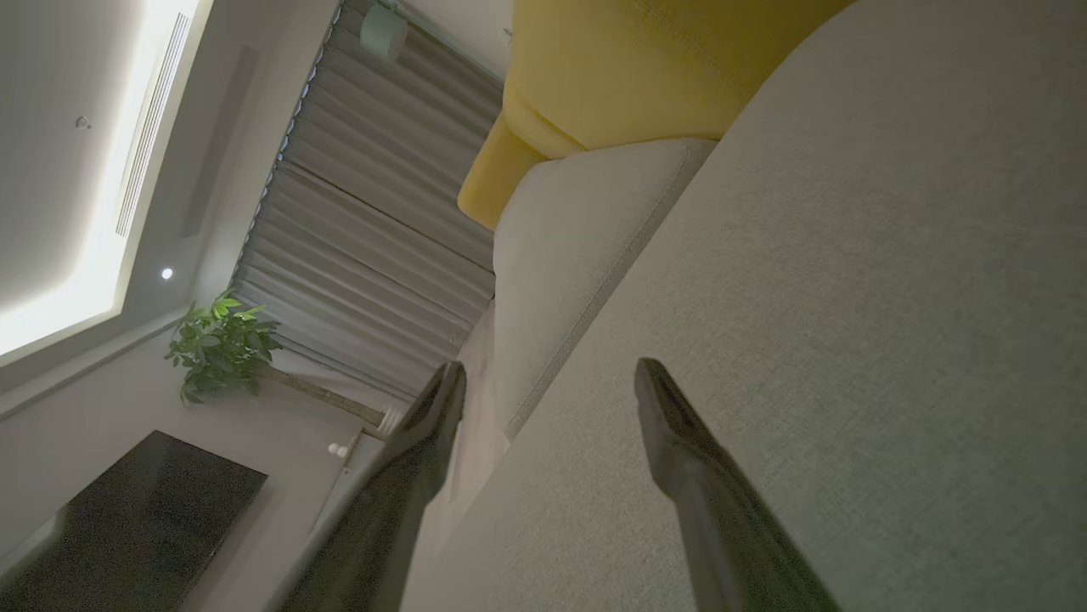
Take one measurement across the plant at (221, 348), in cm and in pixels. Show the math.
Real size ≈ 73.4 cm
Opposite edges: (193, 403), (242, 310)
Size in the image = √((242 − 193)² + (403 − 310)²) = 105 px
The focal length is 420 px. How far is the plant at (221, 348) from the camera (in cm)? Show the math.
Distance = focal length × real size ÷ size in the image = 420 × 73.4 ÷ 105 = 293.6 cm
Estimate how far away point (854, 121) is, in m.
0.234
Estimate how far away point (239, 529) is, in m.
2.356
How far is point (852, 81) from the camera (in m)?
0.257
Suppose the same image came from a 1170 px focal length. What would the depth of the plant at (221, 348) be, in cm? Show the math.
Distance = focal length × real size ÷ size in the image = 1170 × 73.4 ÷ 105 = 817.9 cm
